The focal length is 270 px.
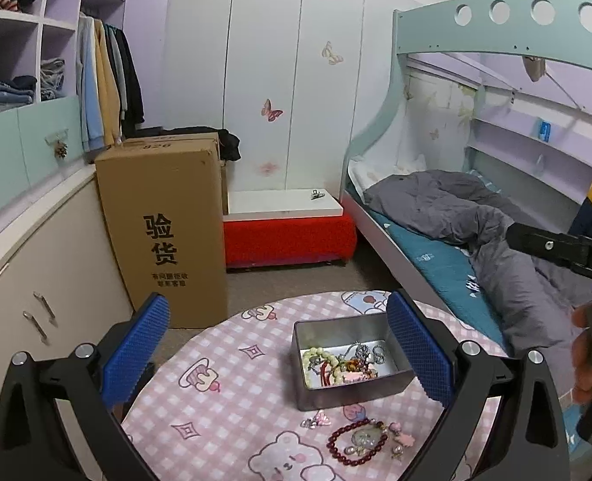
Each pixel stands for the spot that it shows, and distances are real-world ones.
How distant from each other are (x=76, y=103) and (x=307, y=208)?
1.22 meters

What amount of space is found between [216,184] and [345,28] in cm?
123.1

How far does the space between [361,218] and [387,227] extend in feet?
0.78

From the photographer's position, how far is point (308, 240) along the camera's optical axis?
58.31 inches

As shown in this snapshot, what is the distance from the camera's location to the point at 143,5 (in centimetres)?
79.7

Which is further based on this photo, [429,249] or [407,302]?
[429,249]

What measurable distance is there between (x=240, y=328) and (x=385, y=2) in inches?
74.21

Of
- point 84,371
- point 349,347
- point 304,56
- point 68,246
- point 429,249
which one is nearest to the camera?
point 84,371

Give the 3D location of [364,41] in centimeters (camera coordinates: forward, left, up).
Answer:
(125.6, -43.8, 117.9)

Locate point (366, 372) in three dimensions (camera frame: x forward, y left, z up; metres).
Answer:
(0.316, -0.094, -0.175)

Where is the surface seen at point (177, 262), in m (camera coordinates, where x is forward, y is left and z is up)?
(0.966, 0.454, -0.092)

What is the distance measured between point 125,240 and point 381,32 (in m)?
1.79

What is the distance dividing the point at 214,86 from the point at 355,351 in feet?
4.68

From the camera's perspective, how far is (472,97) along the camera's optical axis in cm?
156.7

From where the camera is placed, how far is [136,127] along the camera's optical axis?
1.13 metres

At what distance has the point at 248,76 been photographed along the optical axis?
4.109 ft

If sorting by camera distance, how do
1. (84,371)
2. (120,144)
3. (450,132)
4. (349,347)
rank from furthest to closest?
(450,132)
(120,144)
(349,347)
(84,371)

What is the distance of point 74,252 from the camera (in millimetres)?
612

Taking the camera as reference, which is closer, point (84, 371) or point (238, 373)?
point (84, 371)

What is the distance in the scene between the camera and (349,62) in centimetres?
132.0

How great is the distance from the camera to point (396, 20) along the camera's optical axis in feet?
3.84

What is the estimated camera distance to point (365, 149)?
5.314 feet

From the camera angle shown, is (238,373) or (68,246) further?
(68,246)
